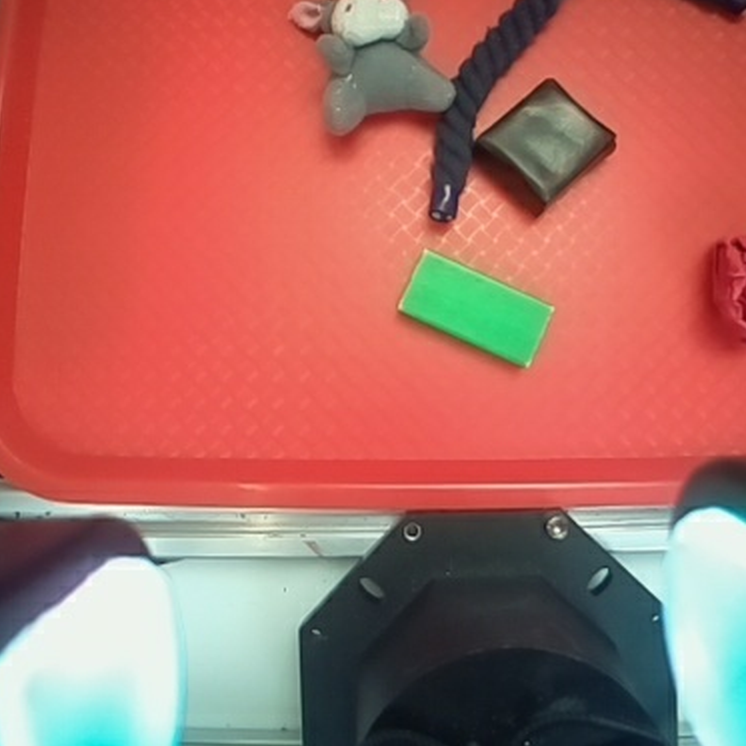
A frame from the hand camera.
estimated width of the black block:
4.1 centimeters
